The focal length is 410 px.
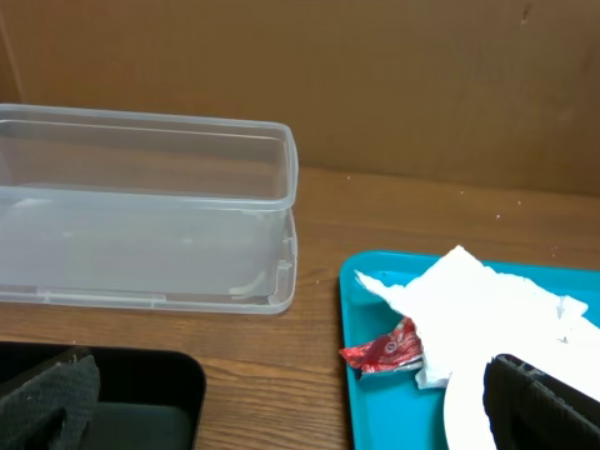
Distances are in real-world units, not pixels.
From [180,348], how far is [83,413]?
22.1cm

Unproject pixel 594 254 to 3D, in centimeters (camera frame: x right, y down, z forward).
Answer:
(34.3, 3.4, 47.3)

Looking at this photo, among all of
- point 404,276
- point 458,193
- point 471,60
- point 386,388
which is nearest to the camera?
point 386,388

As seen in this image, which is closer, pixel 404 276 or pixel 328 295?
pixel 328 295

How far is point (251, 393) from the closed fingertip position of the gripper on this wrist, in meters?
0.197

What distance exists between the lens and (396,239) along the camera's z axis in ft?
1.522

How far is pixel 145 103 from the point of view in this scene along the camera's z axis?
605 mm

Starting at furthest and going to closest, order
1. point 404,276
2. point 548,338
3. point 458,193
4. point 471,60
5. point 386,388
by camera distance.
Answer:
point 458,193
point 471,60
point 404,276
point 548,338
point 386,388

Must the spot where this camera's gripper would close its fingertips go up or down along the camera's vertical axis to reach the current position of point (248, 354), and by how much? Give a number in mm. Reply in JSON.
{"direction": "down", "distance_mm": 62}

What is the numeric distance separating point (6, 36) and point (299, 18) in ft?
1.389

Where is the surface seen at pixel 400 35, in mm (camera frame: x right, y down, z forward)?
(129, -244, 523)

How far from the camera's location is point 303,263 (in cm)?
40.7

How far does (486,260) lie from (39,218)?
424 mm

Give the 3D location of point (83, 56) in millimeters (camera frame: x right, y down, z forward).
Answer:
(-313, -242, 577)

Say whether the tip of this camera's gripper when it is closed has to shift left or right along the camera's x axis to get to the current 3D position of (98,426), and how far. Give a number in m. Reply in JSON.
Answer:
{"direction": "left", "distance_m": 0.120}

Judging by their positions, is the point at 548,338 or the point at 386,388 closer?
the point at 386,388

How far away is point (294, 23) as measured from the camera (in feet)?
1.730

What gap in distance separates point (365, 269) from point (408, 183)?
0.248 meters

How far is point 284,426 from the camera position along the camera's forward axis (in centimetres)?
25.4

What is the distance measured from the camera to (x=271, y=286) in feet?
1.135

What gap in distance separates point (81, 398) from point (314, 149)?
1.818 feet

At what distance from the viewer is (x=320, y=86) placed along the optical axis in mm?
567

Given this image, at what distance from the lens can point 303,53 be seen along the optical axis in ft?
1.792

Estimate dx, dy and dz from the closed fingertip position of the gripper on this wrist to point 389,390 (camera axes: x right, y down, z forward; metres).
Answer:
(0.065, 0.082, 0.188)

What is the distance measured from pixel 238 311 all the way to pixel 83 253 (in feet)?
0.427

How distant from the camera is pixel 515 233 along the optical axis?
0.501 meters

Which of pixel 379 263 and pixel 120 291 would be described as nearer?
pixel 120 291
